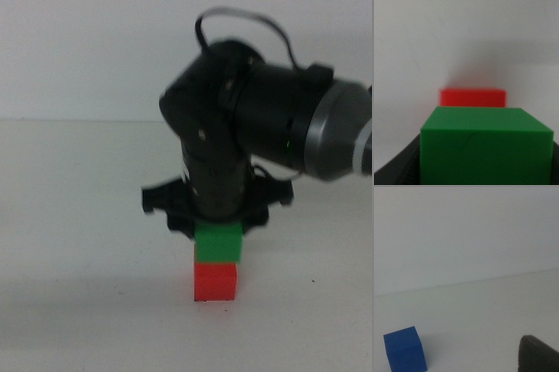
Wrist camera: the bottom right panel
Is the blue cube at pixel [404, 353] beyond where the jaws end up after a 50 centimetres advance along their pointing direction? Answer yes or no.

no

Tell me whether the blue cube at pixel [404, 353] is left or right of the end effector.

From what I can see, left.

